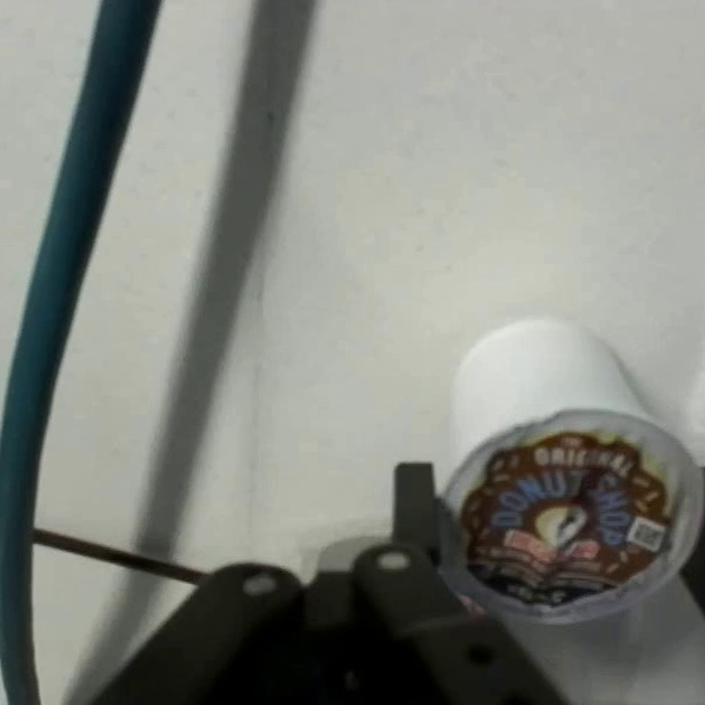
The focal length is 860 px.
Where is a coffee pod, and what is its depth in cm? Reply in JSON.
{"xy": [573, 498], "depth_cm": 15.1}
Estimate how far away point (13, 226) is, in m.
0.179
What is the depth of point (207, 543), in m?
0.229
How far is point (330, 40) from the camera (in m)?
0.157
